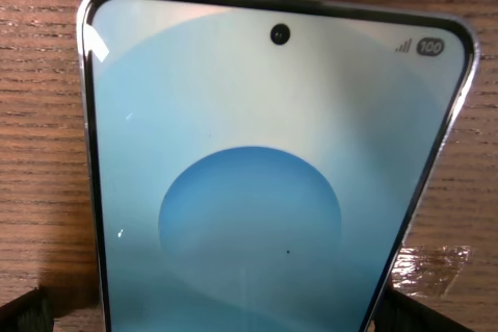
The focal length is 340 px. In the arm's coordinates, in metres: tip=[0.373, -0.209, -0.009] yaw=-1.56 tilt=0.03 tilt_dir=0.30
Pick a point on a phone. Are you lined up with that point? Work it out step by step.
Phone: pixel (273, 107)
Where the gripper would land: (214, 307)
Gap right in the image: about 0.012 m
Gap up in the image: about 0.058 m
Image right, in the arm's axes = (cos(yaw), sin(yaw)) = (cos(-1.56), sin(-1.56)) = (0.011, -1.000)
Image up, in the arm's axes = (-sin(yaw), cos(yaw)) = (1.000, 0.011)
Move = gap right * image right + gap up * image up = 0.012 * (0.011, -1.000) + 0.058 * (1.000, 0.011) = (0.058, -0.011) m
New position = tip + move = (0.373, -0.209) + (0.058, -0.011) = (0.431, -0.220) m
Length of the move = sqrt(0.058^2 + (-0.011)^2) = 0.059 m
Lined up (within 0.02 m)? 0.059 >= 0.02, so no
